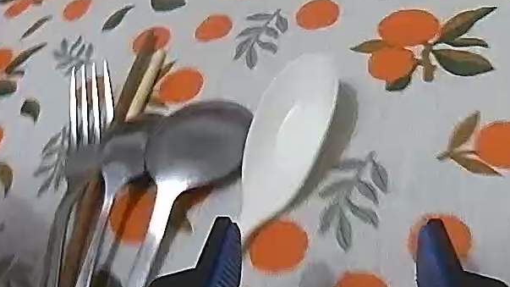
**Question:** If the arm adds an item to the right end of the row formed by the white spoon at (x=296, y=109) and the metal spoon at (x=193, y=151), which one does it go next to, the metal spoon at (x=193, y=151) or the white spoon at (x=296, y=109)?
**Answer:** the white spoon

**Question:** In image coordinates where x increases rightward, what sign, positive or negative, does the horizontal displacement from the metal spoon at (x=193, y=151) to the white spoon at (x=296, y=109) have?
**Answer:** positive

